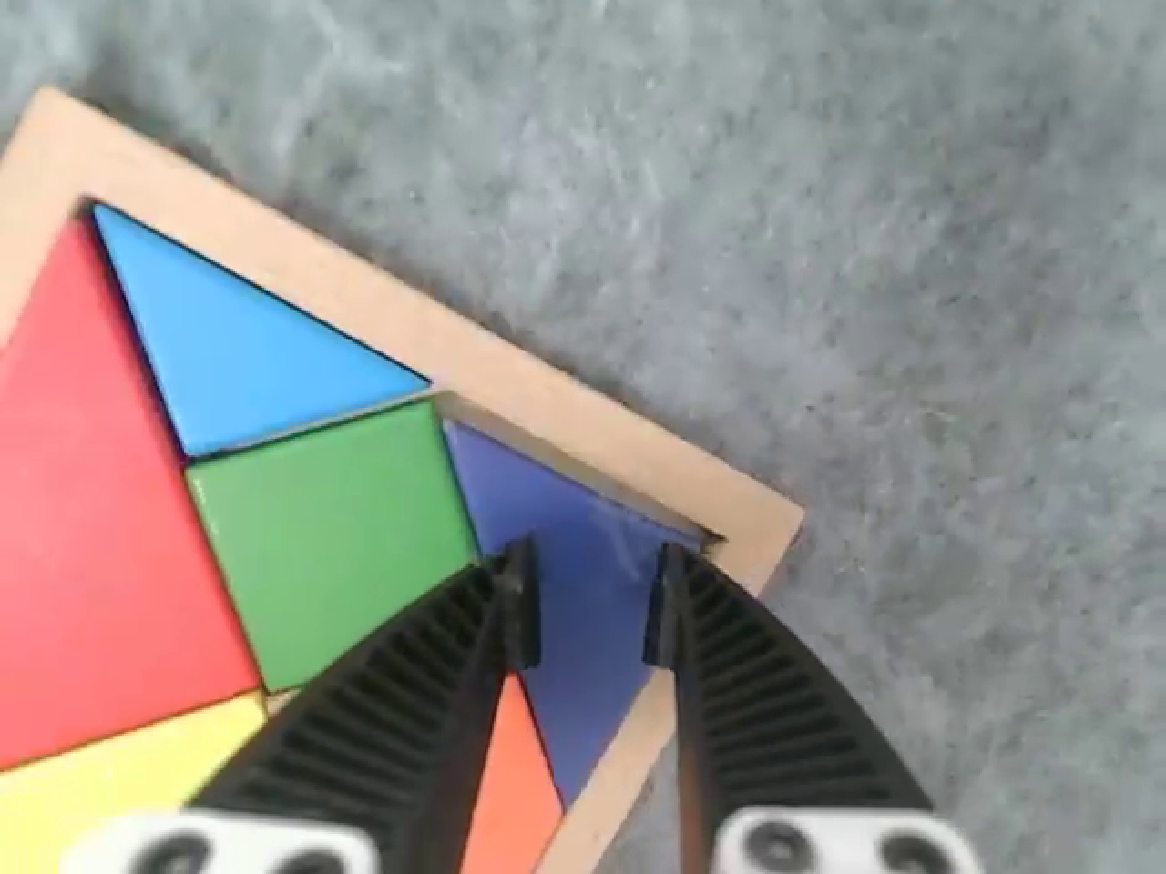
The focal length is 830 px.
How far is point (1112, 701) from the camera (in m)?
0.158
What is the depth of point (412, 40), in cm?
11.8
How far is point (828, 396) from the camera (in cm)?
13.8
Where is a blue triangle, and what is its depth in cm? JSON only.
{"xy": [248, 372], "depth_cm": 11.5}
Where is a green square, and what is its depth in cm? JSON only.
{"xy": [337, 523], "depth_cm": 12.1}
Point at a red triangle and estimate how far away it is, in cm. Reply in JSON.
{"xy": [119, 627], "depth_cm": 11.8}
